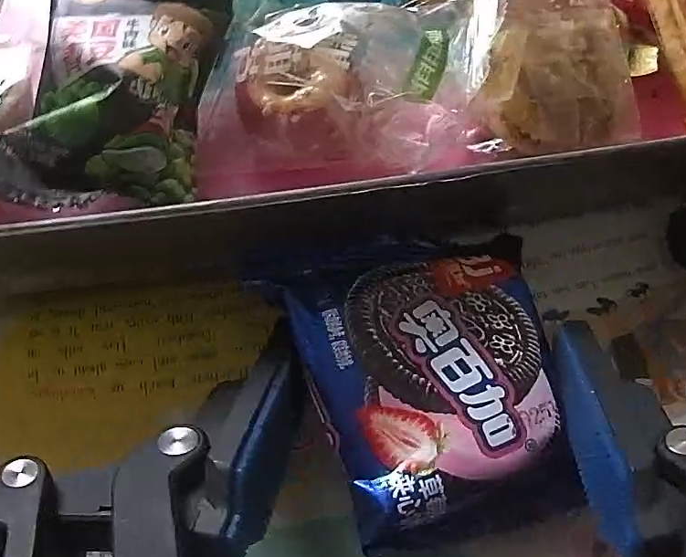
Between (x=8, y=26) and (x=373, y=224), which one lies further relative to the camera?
(x=8, y=26)

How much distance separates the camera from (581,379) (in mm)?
93

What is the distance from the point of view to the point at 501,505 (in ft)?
0.334

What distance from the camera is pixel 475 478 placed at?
9.7 cm

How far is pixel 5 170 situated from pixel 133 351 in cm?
5.1

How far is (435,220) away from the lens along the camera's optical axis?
0.127 metres

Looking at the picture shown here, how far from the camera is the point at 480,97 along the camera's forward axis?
0.125 meters

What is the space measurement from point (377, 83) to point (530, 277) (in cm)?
6.5

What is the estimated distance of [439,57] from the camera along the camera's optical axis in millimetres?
119

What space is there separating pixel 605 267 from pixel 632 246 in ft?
0.044

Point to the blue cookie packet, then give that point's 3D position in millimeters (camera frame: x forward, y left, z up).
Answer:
(451, 374), at (106, -20, -19)

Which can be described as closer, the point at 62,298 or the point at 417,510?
the point at 417,510

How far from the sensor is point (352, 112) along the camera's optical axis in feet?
0.388

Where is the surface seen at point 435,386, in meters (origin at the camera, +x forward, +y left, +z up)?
(0.105, -0.017, -0.021)

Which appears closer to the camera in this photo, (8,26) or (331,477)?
(331,477)

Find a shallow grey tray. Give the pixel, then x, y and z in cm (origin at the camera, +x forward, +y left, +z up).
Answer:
(351,215), at (11.4, -0.2, 1.3)

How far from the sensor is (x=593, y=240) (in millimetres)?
150

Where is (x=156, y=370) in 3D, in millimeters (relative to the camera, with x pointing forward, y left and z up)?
(127, 44, -22)

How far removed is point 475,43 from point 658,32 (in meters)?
0.087
